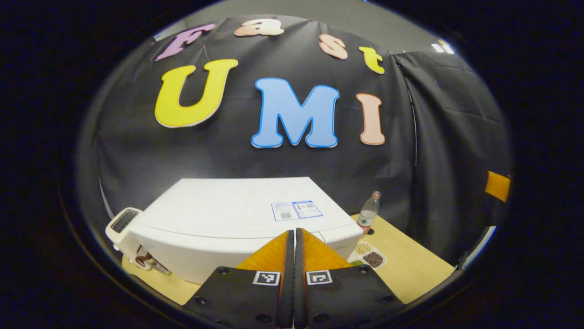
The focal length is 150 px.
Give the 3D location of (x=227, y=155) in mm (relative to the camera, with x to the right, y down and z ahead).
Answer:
(-230, -51, 480)

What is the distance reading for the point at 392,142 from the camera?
26.24 inches

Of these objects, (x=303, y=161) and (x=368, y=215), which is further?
(x=303, y=161)

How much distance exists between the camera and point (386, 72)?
1.937 ft

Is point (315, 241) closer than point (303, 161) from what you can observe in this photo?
Yes

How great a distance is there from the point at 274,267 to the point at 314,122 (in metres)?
0.554

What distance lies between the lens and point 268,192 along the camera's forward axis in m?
0.319

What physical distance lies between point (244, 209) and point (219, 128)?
0.360m

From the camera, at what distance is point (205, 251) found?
136mm

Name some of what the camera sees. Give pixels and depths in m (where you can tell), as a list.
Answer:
- white microwave (219, 210): 0.229 m
- plate (368, 257): 0.346 m
- white toaster-like appliance (121, 224)

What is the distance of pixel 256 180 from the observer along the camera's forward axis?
1.266 feet

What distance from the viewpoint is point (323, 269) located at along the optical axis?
73 mm

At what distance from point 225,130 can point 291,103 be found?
266 mm

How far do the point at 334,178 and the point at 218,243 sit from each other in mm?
556

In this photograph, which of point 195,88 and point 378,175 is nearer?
point 195,88

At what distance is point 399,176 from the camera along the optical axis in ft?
2.282

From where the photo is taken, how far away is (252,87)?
0.451 metres

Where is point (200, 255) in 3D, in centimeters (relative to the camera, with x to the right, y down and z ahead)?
(-12.8, 14.0, 13.8)
